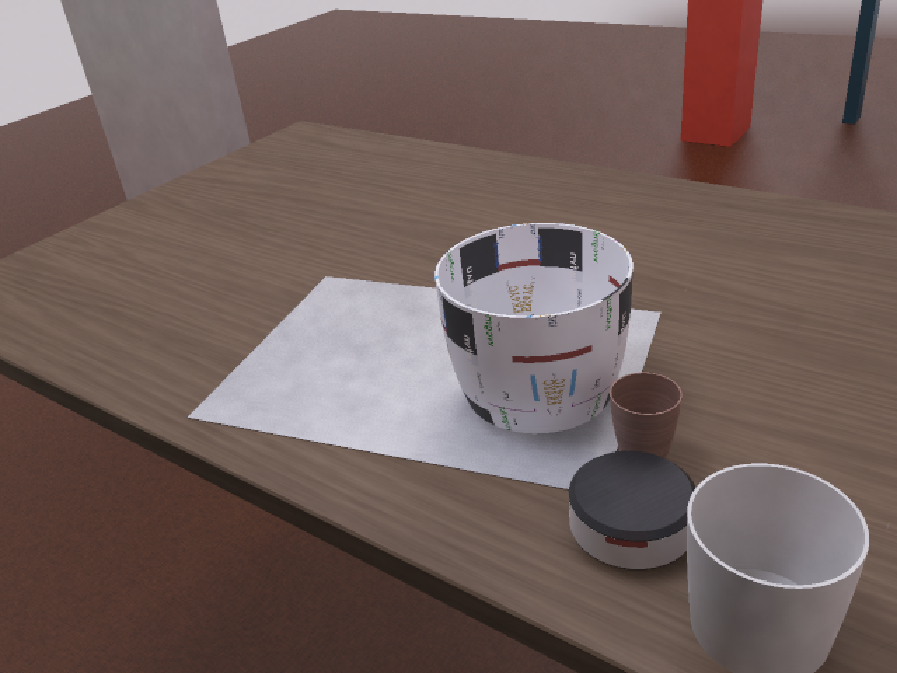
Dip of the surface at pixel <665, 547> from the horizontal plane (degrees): 90
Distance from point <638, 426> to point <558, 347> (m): 0.08
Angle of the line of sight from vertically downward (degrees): 57
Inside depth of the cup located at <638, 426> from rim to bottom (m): 0.06
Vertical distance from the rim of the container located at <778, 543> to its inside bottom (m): 0.08
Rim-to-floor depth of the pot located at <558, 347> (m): 0.12
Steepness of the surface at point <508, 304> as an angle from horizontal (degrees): 81
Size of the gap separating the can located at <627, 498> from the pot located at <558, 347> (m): 0.06
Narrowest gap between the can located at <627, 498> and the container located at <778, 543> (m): 0.02
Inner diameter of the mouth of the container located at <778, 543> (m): 0.09
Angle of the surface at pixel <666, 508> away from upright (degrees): 90
